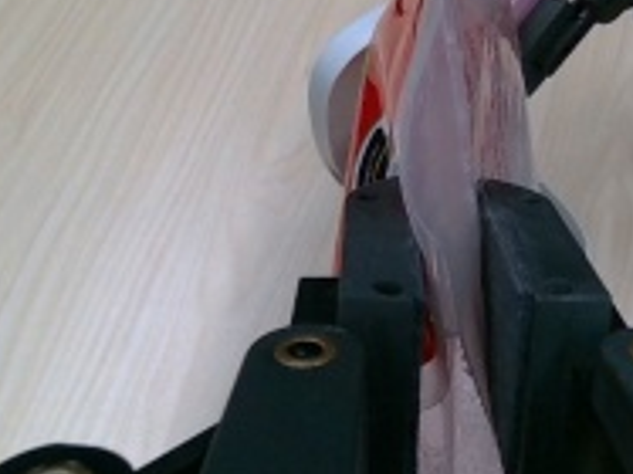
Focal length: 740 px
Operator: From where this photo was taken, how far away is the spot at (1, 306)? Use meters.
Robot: 0.406
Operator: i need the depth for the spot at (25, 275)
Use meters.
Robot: 0.413
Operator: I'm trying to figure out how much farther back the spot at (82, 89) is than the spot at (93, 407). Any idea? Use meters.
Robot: 0.101
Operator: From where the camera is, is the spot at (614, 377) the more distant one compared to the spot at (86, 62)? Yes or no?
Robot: no
